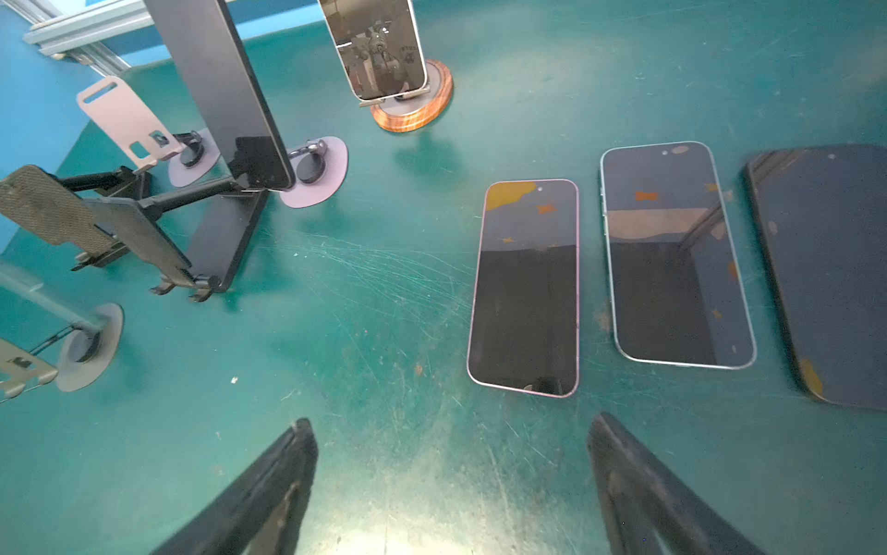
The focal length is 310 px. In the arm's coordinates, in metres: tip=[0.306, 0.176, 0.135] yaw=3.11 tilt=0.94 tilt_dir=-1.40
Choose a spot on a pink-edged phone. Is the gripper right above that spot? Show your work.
Pink-edged phone: pixel (525, 315)
Spot straight below the gripper: (493, 422)
Error right in the picture ≈ 0.028 m
Error up in the picture ≈ 0.063 m
Picture right, in the arm's axes = (cos(yaw), sin(yaw)) = (cos(3.11), sin(3.11)) = (-1.000, 0.032)
Picture up, in the arm's axes = (-sin(yaw), cos(yaw)) = (-0.032, -1.000)
Move = error right × picture right + error up × picture up = 0.028 × (-1.000, 0.032) + 0.063 × (-0.032, -1.000) = (-0.030, -0.062) m
New position = tip + move = (0.306, 0.176) + (-0.030, -0.062) = (0.276, 0.114) m
Length of the move = √((-0.030)² + (-0.062)²) = 0.069 m
Lined up (within 0.02 m)? 0.069 ≥ 0.02, so no
